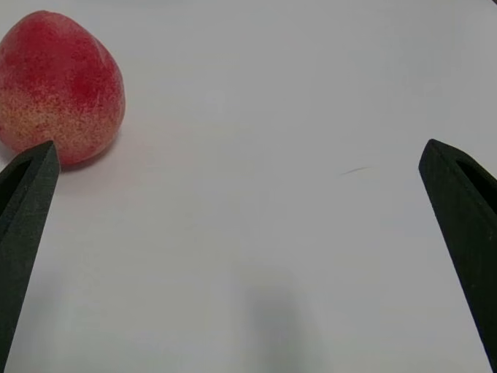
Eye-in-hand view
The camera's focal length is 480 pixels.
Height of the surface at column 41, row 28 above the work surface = 7.5 cm
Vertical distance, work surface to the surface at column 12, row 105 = 4.9 cm
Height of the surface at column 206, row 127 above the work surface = 0.0 cm
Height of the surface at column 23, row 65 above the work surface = 6.5 cm
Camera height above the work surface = 18.2 cm
